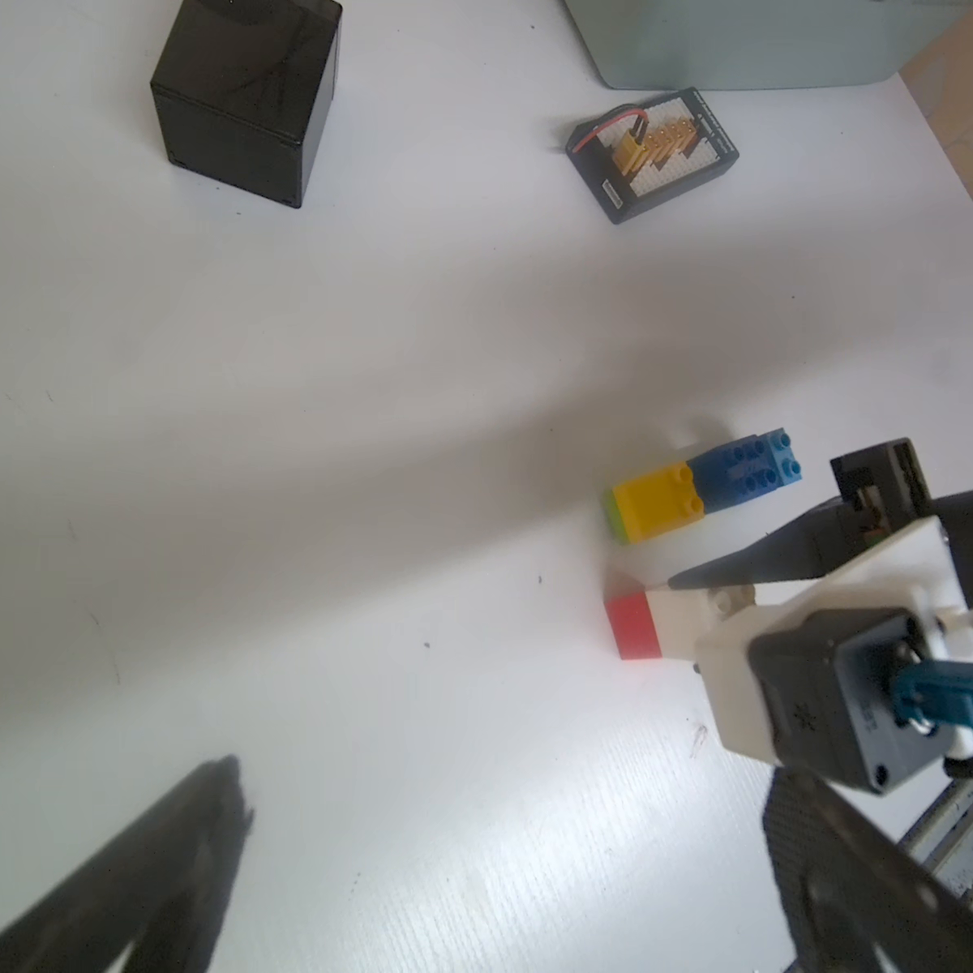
### If the gripper closed right now aiming at the yellow brick at (656, 503), on which side of the yellow brick at (656, 503), from the camera's view, would the gripper close, right or left?
left

### Mirror this picture across its vertical midline: is the yellow brick at (656, 503) now right or left of centre?
left

### To hold on to the red-and-white stem at (644, 626) with a single half-width crop, which side should I cut away, right or left?
left

